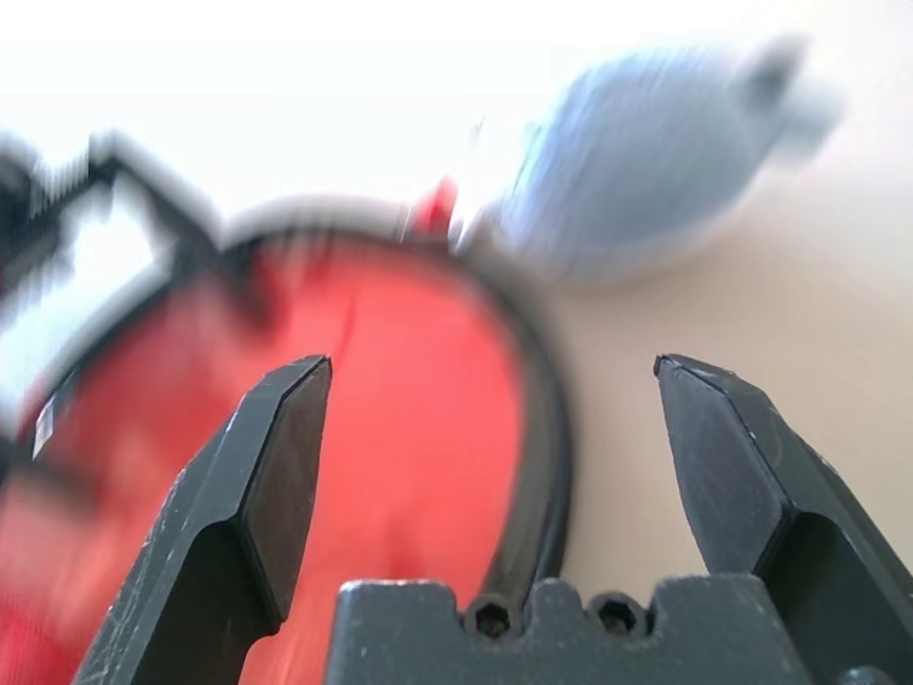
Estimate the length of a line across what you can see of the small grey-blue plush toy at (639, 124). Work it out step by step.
True span: about 6.7 cm
Edge pixels: (597, 66), (707, 219)
Span in pixels = sqrt((707 - 597)^2 + (219 - 66)^2) = 188 px
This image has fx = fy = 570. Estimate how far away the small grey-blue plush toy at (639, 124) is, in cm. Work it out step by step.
Distance from the camera = focal length * true span / span in pixels = 570 * 6.7 / 188 = 20.3 cm
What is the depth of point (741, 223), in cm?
22.7
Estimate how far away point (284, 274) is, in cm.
23.1
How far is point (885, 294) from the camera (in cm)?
20.2
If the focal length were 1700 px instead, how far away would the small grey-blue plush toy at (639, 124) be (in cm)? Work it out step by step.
Distance from the camera = focal length * true span / span in pixels = 1700 * 6.7 / 188 = 60.6 cm
